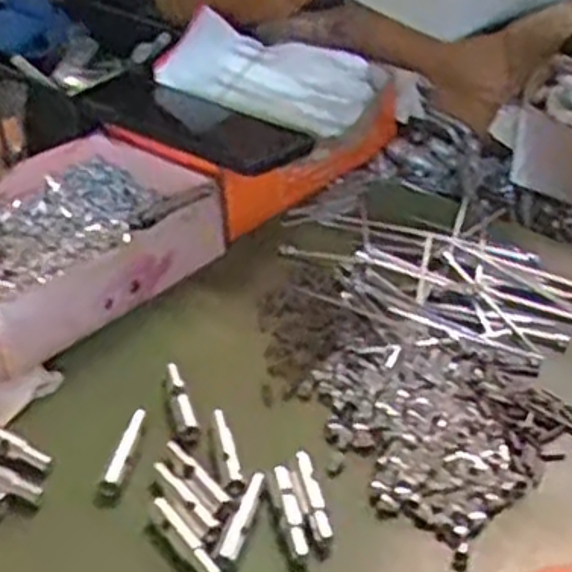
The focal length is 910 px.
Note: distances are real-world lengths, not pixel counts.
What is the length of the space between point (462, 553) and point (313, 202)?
1.009 ft

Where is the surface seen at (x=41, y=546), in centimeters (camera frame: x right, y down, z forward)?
(-11.6, 12.3, 43.4)

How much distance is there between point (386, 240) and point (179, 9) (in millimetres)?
300

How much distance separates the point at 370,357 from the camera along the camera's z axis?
0.52 metres

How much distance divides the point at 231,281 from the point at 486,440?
0.20 m

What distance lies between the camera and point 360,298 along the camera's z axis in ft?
1.84

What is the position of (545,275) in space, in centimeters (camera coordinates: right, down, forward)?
(16.4, -0.7, 57.5)

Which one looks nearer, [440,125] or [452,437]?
[452,437]

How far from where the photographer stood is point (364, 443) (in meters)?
0.48

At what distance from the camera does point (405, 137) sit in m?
0.71

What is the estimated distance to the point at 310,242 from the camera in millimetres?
622

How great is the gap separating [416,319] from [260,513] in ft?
0.50

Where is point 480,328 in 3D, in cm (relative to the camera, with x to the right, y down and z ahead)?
(11.6, 2.5, 54.4)

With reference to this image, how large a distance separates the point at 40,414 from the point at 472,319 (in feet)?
0.85

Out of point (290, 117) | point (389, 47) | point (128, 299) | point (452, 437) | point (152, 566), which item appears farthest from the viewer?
point (389, 47)

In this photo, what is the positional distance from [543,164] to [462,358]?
0.19 m

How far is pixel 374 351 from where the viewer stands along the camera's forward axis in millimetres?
523

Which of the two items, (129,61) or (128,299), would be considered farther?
(129,61)

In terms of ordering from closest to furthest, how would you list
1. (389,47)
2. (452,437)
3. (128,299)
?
(452,437) < (128,299) < (389,47)

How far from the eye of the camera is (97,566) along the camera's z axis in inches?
16.73

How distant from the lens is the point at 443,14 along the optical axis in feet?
2.18

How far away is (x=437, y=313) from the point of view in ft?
1.79

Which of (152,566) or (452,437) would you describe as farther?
(452,437)
